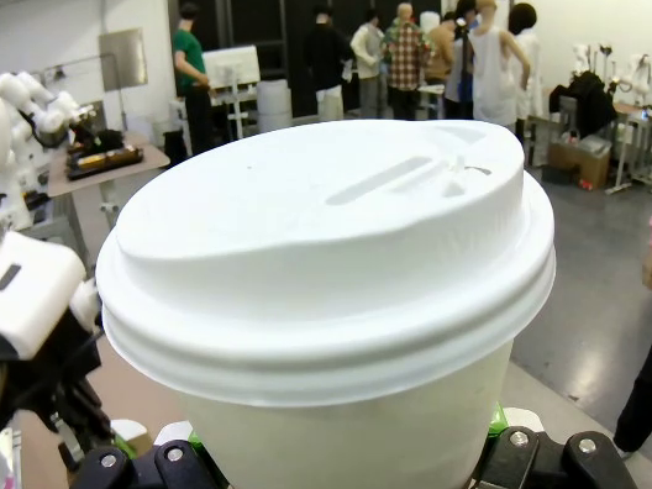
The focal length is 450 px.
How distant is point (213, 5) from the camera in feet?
19.087

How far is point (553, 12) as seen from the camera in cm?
548.8

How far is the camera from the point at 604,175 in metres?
4.062

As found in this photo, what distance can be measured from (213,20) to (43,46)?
2.471m

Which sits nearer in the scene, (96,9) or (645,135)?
(645,135)

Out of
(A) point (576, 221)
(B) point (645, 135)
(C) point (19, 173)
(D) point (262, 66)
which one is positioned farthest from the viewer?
(D) point (262, 66)

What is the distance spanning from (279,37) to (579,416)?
6508 millimetres

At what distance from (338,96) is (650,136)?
3.462m

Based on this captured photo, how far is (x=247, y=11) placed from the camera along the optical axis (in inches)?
240.09

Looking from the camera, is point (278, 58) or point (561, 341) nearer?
point (561, 341)

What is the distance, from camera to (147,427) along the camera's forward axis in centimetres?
62.4

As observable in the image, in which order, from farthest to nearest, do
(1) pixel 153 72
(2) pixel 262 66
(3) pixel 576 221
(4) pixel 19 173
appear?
(2) pixel 262 66 > (1) pixel 153 72 > (3) pixel 576 221 > (4) pixel 19 173

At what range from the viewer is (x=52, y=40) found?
4.839 m

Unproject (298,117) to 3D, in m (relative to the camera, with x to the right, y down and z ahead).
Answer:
(-0.328, -1.503, 5.208)

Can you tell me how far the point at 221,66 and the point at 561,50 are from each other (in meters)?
4.791

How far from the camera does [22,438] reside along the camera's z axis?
1.912ft

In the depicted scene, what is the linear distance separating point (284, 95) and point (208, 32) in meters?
2.243

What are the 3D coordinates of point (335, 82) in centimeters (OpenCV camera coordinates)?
(9.5, -168.1, 446.6)

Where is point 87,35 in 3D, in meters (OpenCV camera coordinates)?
(-3.242, -2.884, 5.082)

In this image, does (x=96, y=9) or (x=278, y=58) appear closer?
(x=96, y=9)

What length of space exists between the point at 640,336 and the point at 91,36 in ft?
22.060

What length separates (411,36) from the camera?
4097mm

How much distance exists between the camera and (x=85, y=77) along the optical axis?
5.301 meters
